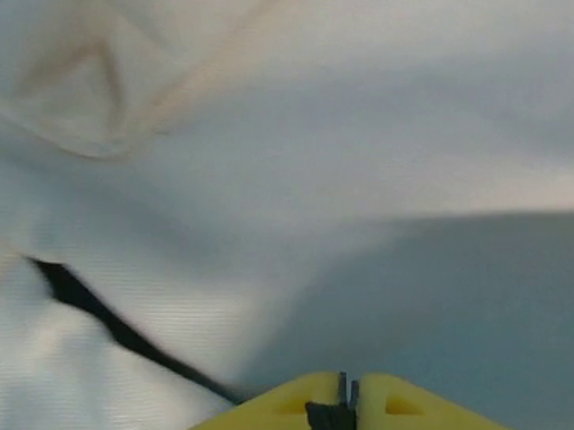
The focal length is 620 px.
> camera to the point at (473,95) distance pls
Somewhere near 141 mm.
> Tell me how far it is between the point at (473,95) and the point at (201,234).
Just about 73 mm.
> what depth is the point at (201,234) at
150 mm or so.
> Give me the depth of the point at (419,152).
143 mm or so.
> Say the depth of the point at (168,132).
It's 149 mm away.
> From this vantage point, how far off is the point at (503,97)?
Roughly 140 mm from the viewpoint.
